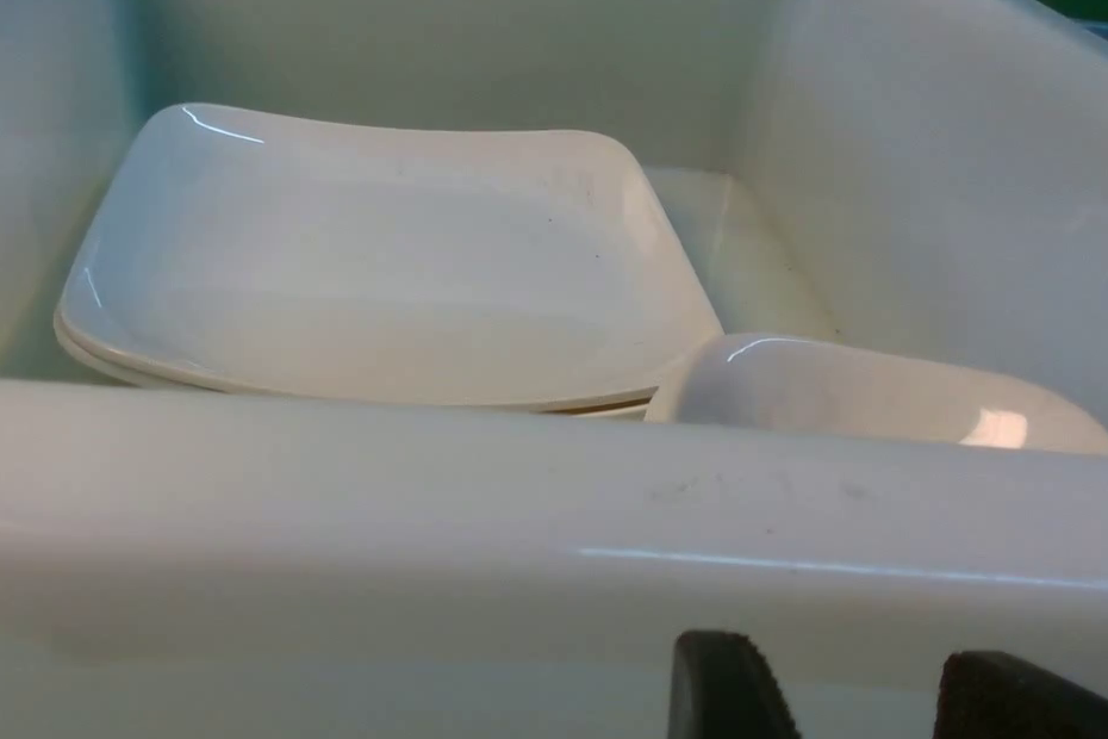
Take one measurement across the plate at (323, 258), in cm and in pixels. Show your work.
Physical span ≈ 22.7 cm
Edge pixels: (86, 238), (698, 282)
Span in pixels = √((698 − 86)² + (282 − 238)²) = 614 px
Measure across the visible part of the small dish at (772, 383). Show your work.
Physical span ≈ 10.8 cm
Edge pixels: (674, 375), (1078, 406)
Span in pixels = √((1078 − 674)² + (406 − 375)²) = 405 px
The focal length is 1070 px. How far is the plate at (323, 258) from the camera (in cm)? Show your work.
Distance = focal length × physical span ÷ span in pixels = 1070 × 22.7 ÷ 614 = 39.6 cm
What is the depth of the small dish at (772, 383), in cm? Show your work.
Distance = focal length × physical span ÷ span in pixels = 1070 × 10.8 ÷ 405 = 28.5 cm
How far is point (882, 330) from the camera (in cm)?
41.6
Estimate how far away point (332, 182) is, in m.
0.466
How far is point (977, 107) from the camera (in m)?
0.367
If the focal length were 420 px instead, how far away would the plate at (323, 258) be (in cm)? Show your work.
Distance = focal length × physical span ÷ span in pixels = 420 × 22.7 ÷ 614 = 15.5 cm
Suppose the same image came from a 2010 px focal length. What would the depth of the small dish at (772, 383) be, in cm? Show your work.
Distance = focal length × physical span ÷ span in pixels = 2010 × 10.8 ÷ 405 = 53.6 cm
